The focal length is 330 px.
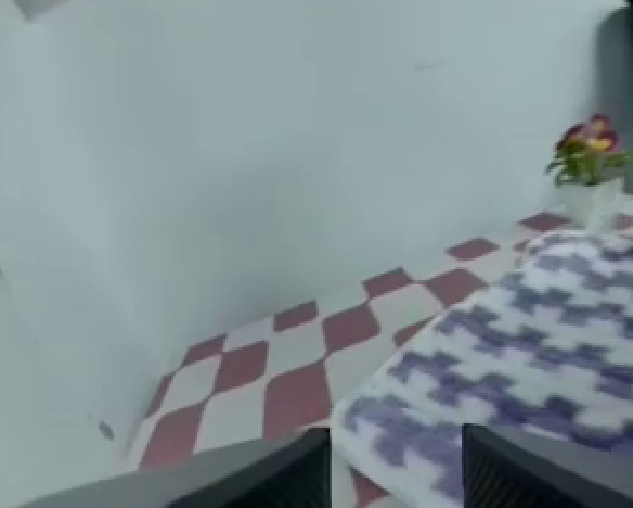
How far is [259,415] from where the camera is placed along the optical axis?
0.290 metres

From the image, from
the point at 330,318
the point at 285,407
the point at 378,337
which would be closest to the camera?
the point at 285,407

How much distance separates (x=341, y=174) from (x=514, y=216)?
1.044 feet

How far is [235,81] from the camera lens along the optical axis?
45.2cm

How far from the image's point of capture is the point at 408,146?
1.601ft

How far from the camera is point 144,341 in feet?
1.741

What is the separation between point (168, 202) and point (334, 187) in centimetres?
25.0

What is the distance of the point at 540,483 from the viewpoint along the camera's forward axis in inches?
2.18

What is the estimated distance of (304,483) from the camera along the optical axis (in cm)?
9.2

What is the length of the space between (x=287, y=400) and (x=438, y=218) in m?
0.377

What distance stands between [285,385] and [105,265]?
1.204ft

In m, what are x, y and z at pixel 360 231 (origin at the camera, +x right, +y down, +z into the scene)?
(0.069, -0.036, 0.515)

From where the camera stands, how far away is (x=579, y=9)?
425mm

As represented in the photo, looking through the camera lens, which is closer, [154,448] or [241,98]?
[154,448]

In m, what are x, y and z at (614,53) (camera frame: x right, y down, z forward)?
(0.597, -0.449, 0.446)

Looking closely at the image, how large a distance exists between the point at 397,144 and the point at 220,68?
28.5cm

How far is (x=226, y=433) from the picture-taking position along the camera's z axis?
0.929ft

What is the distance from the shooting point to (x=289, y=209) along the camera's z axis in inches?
19.76

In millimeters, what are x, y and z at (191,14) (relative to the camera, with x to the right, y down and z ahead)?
(-195, -340, 422)

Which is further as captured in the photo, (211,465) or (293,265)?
(293,265)

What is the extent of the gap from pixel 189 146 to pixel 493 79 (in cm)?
49.5

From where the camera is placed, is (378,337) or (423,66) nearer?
(378,337)

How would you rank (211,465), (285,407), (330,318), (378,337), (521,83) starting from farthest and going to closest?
(521,83)
(330,318)
(378,337)
(285,407)
(211,465)
